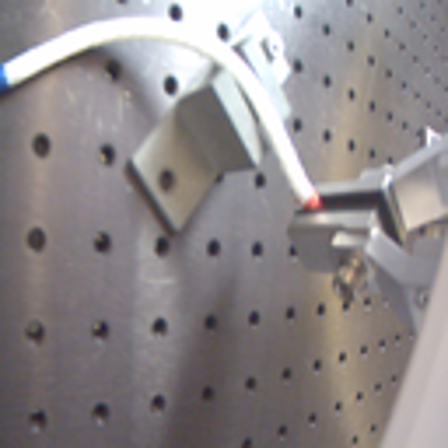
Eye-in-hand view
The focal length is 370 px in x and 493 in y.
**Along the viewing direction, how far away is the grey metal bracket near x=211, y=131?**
5.5in

